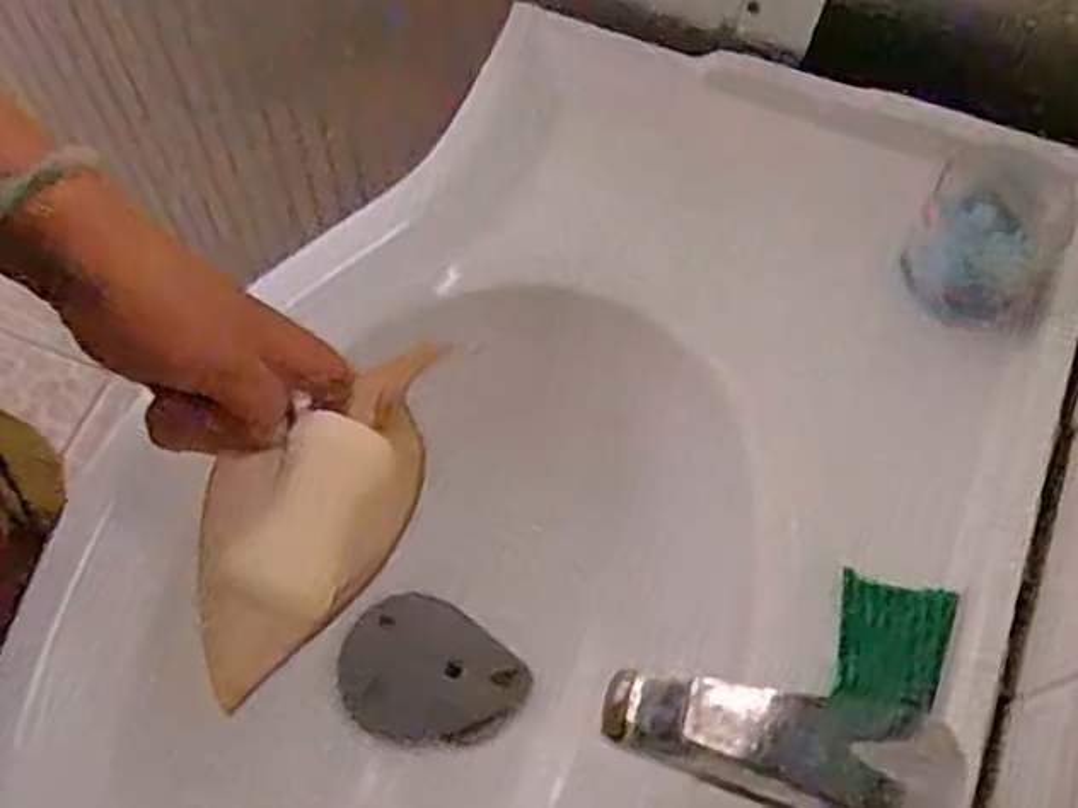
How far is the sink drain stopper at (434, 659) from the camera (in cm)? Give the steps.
Edge pixels: (336, 675), (533, 677)
Real span ≈ 12.4 cm
Span in pixels = √((533 − 336)² + (677 − 675)²) = 197 px
Focal length ≈ 1150 px
Distance = focal length × real span ÷ span in pixels = 1150 × 12.4 ÷ 197 = 72.4 cm
